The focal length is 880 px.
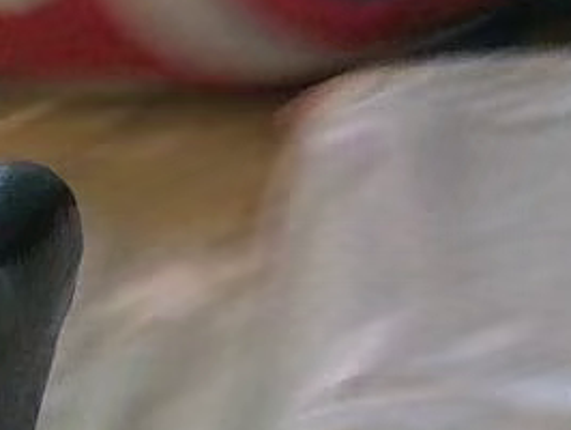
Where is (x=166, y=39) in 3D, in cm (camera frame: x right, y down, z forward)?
(-8.5, -12.5, 61.9)

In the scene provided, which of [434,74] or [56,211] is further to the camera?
[434,74]

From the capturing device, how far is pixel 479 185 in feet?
1.601

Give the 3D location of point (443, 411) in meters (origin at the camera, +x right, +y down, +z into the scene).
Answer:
(0.067, 0.084, 0.376)

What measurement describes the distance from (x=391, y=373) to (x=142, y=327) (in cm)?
19.6

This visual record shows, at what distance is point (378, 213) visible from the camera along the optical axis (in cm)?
47.3

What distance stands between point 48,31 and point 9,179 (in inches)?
21.97

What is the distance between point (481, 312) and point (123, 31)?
0.337m

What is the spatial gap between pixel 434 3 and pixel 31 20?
28.9 centimetres

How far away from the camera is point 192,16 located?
0.605 meters

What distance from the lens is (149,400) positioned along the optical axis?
1.622 feet

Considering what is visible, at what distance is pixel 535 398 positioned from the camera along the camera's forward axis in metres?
0.378

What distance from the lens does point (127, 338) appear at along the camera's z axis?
20.87 inches

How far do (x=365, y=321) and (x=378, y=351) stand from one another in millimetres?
20

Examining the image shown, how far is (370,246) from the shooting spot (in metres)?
0.457

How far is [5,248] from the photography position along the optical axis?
81 mm

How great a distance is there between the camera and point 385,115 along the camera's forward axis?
0.531 metres

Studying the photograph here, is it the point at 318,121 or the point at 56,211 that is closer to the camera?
the point at 56,211

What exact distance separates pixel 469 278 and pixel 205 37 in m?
0.283

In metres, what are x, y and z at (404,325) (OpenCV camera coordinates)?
(0.056, 0.052, 0.414)
